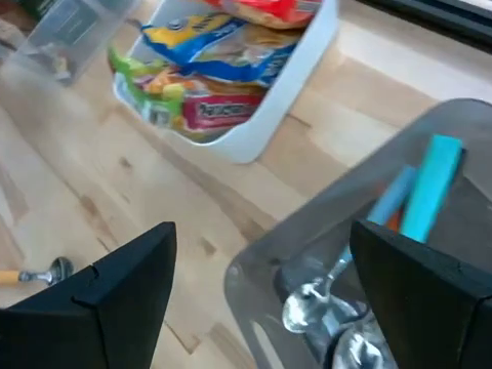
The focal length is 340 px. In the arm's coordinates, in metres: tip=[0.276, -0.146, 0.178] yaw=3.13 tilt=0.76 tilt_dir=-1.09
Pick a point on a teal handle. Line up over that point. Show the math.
Teal handle: pixel (438, 169)
Going straight down, the gripper lands at: (345, 266)
Gap right in the image ~ 0.069 m
Gap up in the image ~ 0.058 m
Image right, in the arm's axes = (cos(yaw), sin(yaw)) = (cos(3.13), sin(3.13)) = (-1.000, 0.012)
Image up, in the arm's axes = (-sin(yaw), cos(yaw)) = (-0.012, -1.000)
Move = gap right * image right + gap up * image up = 0.069 * (-1.000, 0.012) + 0.058 * (-0.012, -1.000) = (-0.070, -0.057) m
Target = tip + move = (0.276, -0.146) + (-0.070, -0.057) = (0.206, -0.203) m
Distance to move = sqrt((-0.070)**2 + (-0.057)**2) = 0.090 m
Lined up already (within 0.02 m)? 0.090 >= 0.02, so no
